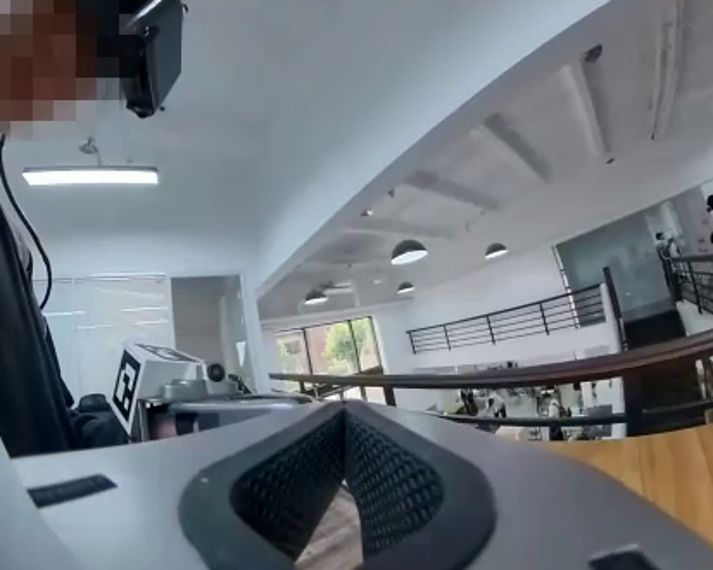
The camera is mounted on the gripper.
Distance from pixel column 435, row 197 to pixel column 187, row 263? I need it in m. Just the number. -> 4.36
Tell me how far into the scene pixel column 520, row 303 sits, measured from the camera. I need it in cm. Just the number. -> 579
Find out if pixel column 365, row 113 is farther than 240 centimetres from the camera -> no
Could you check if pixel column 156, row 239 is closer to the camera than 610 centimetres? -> yes
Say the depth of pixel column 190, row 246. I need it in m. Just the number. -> 2.97
